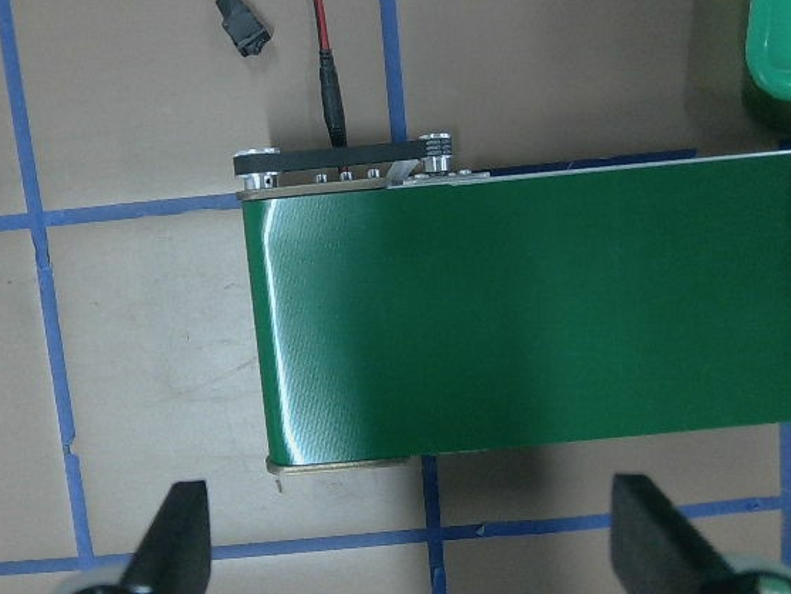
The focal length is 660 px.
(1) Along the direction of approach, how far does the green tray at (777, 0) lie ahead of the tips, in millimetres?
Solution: 268 millimetres in the pointing direction.
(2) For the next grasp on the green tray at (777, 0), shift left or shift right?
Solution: I'm going with right.
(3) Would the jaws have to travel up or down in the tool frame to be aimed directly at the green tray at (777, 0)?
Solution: It's up in the gripper's frame.
